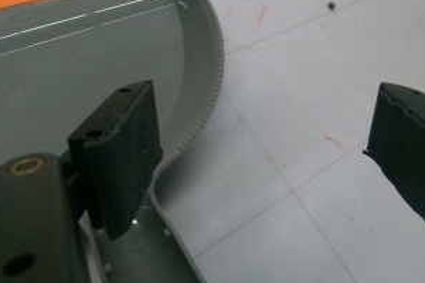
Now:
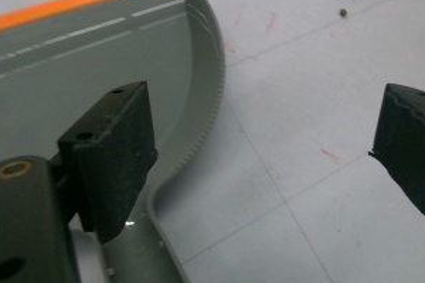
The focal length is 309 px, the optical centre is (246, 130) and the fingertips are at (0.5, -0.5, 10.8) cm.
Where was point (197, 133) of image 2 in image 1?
[194, 122]
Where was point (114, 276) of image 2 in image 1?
[111, 273]
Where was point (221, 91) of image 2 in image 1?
[220, 80]
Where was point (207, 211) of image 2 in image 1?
[211, 204]
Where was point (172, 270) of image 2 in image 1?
[184, 267]
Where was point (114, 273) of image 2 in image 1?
[111, 270]
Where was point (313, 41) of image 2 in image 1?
[305, 32]
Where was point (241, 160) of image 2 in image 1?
[242, 149]
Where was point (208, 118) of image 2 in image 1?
[206, 106]
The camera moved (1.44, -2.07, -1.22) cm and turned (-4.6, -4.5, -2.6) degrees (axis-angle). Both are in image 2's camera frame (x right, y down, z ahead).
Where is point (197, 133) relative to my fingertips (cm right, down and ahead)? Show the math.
Match in image 1: (194, 122)
Lens distortion: small
Without the rotation = (194, 122) rotated by (4.6, 4.5, 2.6) degrees = (219, 95)
Shift in y = 95 - 133 = -38 px
Pixels from centre = 95 - 130 = -35 px
Depth = (focal length * move down - pixels from centre * move ahead) / shift = (309 * (-2.07) - (-35) * (-1.22)) / (-38) = (-639.63 - 42.7) / (-38) = -682.33 / (-38) = 18.0 cm
Right of the camera = (x - centre x) * depth / focal length = (197 - 246) * 18.0 / 309 = -2.9 cm
Down from the camera = (y - centre y) * depth / focal length = (133 - 130) * 18.0 / 309 = 0.2 cm
Offset = (right, down, depth) - fingertips = (-2.9, 0.2, 18.0) - (0.5, -0.5, 10.8) = (-3.4, 0.7, 7.2) cm
Between the fingers? no
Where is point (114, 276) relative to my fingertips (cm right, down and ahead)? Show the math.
Match in image 1: (111, 273)
Lens distortion: small
Without the rotation = (111, 273) rotated by (4.6, 4.5, 2.6) degrees = (137, 235)
Shift in y = 235 - 276 = -41 px
Pixels from centre = 235 - 130 = 105 px
Depth = (focal length * move down - pixels from centre * move ahead) / shift = (309 * (-2.07) - 105 * (-1.22)) / (-41) = (-639.63 - (-128.1)) / (-41) = -511.53 / (-41) = 12.5 cm
Right of the camera = (x - centre x) * depth / focal length = (114 - 246) * 12.5 / 309 = -5.3 cm
Down from the camera = (y - centre y) * depth / focal length = (276 - 130) * 12.5 / 309 = 5.9 cm
Offset = (right, down, depth) - fingertips = (-5.3, 5.9, 12.5) - (0.5, -0.5, 10.8) = (-5.8, 6.4, 1.7) cm
Between the fingers? no
